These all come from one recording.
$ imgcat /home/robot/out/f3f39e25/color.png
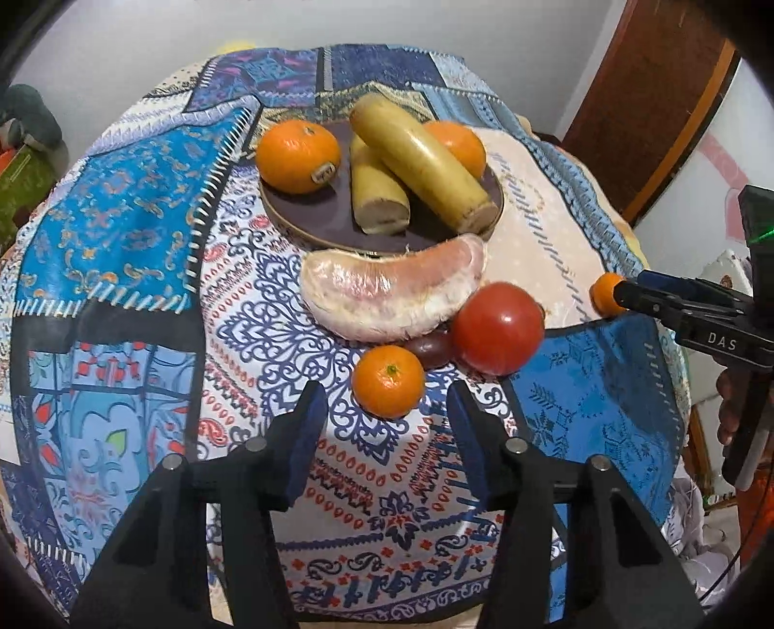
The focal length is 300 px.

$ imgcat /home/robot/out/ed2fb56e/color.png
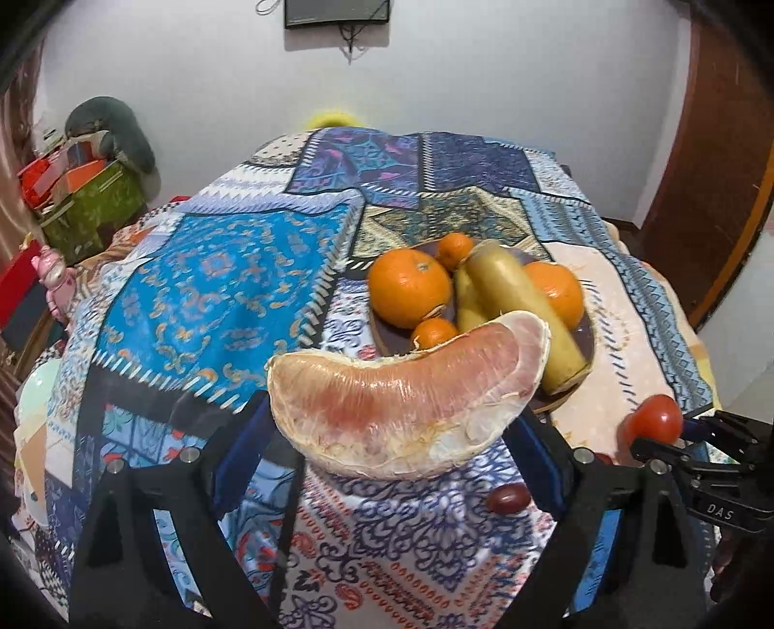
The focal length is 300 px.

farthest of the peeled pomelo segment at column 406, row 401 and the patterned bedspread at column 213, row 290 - The patterned bedspread
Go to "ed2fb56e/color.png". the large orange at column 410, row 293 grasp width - 5.9 cm
